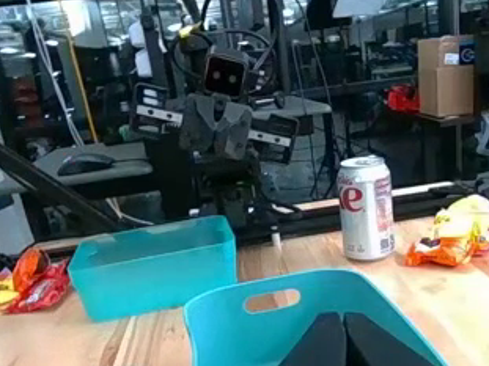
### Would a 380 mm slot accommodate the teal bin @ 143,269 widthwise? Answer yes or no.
Yes

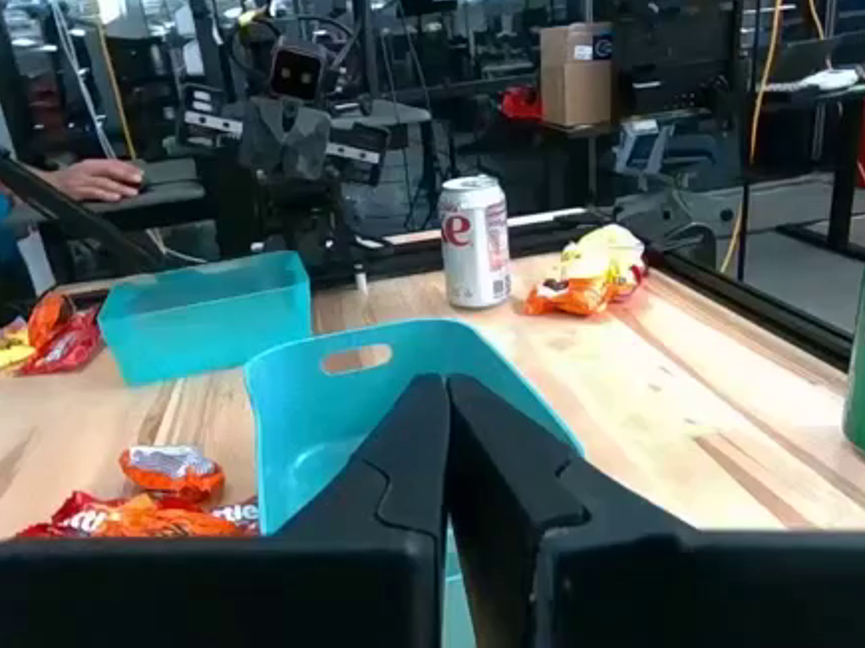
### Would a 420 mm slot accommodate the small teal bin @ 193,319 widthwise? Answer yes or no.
Yes

